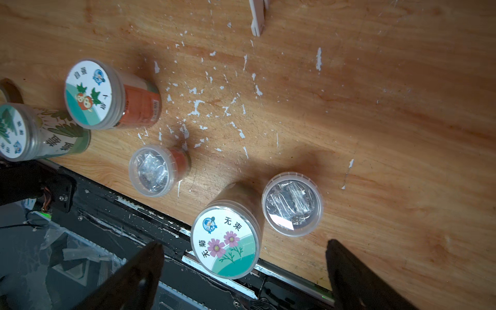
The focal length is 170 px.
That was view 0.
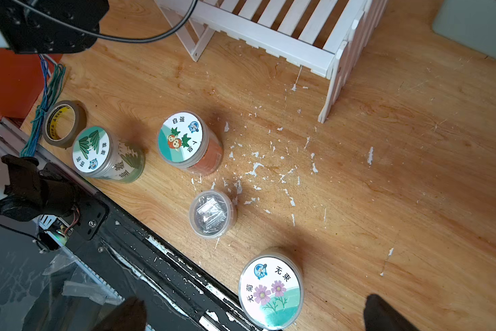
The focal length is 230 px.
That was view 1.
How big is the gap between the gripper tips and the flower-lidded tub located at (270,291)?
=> around 8.1 inches
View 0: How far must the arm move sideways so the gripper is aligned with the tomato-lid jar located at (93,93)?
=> left 7.6 inches
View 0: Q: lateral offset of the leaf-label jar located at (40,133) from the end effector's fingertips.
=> left 12.3 inches
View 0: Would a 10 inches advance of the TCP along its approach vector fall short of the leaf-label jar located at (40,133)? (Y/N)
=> N
